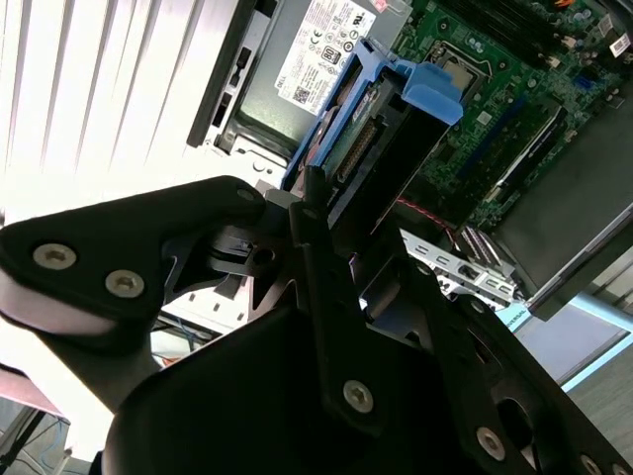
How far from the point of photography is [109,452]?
0.175 feet

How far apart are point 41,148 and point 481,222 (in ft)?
1.826

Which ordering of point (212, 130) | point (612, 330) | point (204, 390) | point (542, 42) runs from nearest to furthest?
point (204, 390), point (212, 130), point (542, 42), point (612, 330)

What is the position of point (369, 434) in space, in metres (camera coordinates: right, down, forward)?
(0.008, 0.032, 0.062)

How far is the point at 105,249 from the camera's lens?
74 mm

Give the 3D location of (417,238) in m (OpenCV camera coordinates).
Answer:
(0.085, 0.003, 0.327)

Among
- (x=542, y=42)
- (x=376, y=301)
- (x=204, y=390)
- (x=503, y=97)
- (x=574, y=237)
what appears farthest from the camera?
(x=503, y=97)

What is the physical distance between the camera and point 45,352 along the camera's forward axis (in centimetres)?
6.6

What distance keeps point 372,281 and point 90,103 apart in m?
0.456

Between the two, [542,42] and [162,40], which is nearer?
[542,42]

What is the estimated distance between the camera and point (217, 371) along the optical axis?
66 millimetres

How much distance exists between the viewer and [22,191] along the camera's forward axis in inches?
20.20

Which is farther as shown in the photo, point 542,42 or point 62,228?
point 542,42

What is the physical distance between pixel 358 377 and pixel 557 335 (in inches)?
24.35

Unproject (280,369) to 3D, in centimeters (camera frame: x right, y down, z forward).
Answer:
(-0.7, 2.5, 7.2)

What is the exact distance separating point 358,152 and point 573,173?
1.242ft

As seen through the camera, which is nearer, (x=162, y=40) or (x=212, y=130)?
(x=212, y=130)

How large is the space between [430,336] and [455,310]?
1.18 inches

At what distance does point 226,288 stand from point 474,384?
19.06 inches

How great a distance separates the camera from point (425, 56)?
391 mm

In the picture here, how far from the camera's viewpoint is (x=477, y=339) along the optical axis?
0.110m

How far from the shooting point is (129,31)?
16.10 inches

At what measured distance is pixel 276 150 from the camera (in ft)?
0.978
